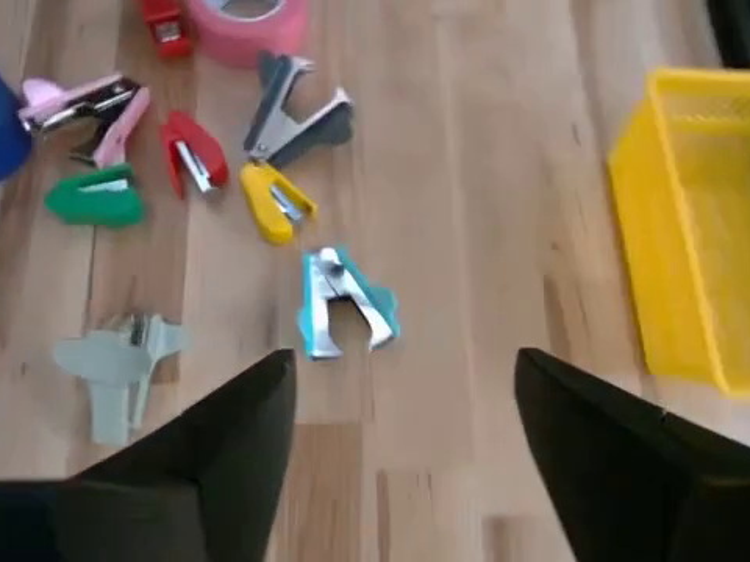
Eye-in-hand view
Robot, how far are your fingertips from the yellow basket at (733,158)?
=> 11.1 inches.
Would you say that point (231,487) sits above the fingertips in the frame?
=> No.
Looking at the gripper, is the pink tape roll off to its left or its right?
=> Left.
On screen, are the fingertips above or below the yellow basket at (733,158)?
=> The fingertips appear below the yellow basket at (733,158) in the photo.
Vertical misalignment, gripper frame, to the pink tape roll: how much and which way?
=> Shift 3.3 inches up to line up.
